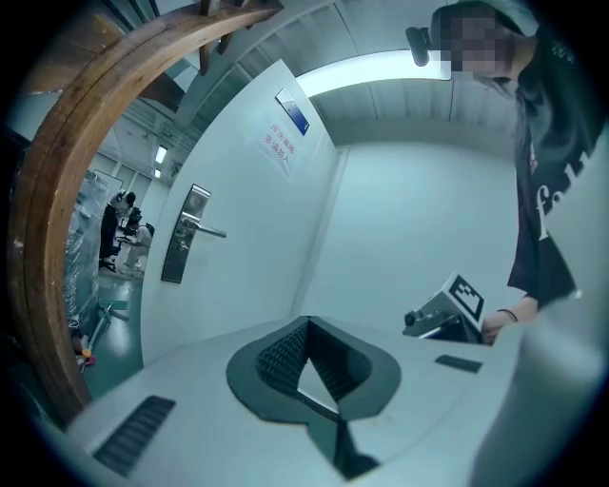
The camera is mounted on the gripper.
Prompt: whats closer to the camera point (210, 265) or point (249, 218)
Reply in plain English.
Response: Point (210, 265) is closer.

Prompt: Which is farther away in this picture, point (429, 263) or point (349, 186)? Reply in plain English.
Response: Farther: point (349, 186)

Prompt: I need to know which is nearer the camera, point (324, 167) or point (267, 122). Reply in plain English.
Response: Point (267, 122) is closer to the camera.

